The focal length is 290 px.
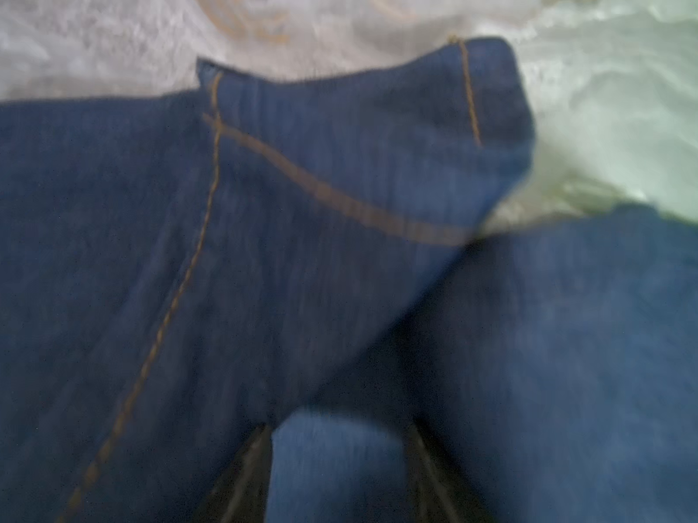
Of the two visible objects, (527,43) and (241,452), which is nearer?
(241,452)

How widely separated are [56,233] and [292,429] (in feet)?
0.32

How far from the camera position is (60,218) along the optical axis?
0.09 m

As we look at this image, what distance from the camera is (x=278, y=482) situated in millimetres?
95

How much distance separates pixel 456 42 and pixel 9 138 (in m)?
0.15

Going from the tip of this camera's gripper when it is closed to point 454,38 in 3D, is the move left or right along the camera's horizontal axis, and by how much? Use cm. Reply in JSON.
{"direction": "right", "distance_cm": 4.0}

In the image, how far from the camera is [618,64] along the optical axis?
10.9cm

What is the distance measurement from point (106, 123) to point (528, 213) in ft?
0.48

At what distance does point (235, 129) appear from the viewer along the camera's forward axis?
0.09m

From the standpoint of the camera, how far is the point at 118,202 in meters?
0.09

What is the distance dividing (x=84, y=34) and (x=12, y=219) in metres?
0.06

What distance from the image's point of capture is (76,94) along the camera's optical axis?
92 millimetres

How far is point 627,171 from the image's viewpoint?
112 mm

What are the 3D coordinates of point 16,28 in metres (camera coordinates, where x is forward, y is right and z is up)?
(0.089, -0.104, 0.068)

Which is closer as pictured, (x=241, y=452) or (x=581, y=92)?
(x=241, y=452)

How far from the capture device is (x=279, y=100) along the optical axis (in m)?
0.10

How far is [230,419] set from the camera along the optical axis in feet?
0.29

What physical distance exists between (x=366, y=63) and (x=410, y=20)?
1.9cm

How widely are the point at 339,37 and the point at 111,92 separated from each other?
0.07 m

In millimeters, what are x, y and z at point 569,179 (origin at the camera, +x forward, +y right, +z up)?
(110, 79, 27)

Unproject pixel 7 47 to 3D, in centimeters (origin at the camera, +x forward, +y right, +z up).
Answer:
(8.9, -10.7, 6.3)

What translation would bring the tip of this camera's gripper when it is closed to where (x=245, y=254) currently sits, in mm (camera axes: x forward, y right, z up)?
(2, -29, 56)

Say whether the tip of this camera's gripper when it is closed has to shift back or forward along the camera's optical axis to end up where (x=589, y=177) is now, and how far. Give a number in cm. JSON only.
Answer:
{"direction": "forward", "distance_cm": 1.9}

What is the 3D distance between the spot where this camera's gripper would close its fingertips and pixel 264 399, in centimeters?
2.5

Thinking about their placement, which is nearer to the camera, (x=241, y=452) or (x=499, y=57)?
(x=241, y=452)
